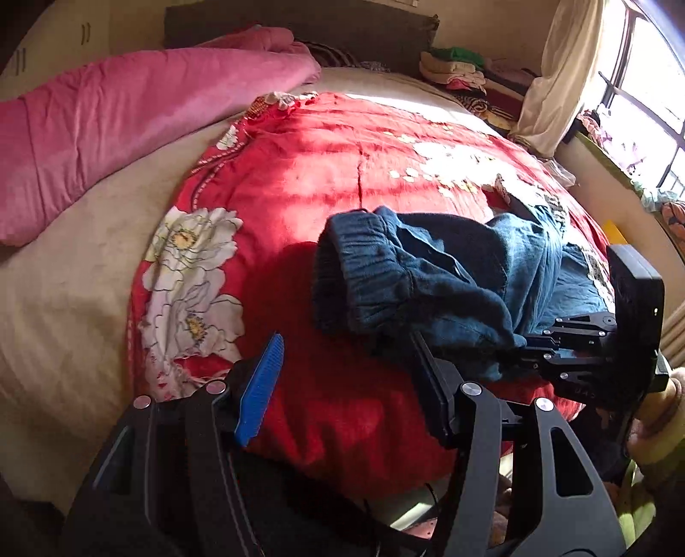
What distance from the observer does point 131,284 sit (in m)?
0.18

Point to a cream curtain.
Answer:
[556,77]

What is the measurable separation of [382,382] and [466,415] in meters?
0.12

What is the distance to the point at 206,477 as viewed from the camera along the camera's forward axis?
1.55 inches

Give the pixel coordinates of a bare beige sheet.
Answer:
(64,300)

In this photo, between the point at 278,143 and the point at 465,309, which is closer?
the point at 465,309

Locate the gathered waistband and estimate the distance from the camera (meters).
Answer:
(364, 269), 0.164 meters

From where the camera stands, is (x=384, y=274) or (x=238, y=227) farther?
(x=238, y=227)

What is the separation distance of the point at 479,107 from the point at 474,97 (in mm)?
78

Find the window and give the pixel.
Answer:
(650, 99)

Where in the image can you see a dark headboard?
[299, 21]

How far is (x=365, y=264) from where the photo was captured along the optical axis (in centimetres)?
16.6

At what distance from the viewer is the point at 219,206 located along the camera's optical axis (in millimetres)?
268

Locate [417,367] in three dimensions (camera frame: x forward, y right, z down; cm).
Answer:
(9.2, 2.9, 3.5)

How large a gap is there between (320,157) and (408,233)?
0.712ft

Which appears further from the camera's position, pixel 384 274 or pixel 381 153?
pixel 381 153

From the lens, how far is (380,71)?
4.636 ft

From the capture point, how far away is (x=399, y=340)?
0.560 feet

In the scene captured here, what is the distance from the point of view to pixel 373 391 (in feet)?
0.56

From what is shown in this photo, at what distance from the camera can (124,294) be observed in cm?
17.1

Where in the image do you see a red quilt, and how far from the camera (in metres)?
(321,171), 0.325 metres

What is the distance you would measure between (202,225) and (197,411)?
22.5cm

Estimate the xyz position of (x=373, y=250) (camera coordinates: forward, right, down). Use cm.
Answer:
(17.0, 2.1, -1.5)
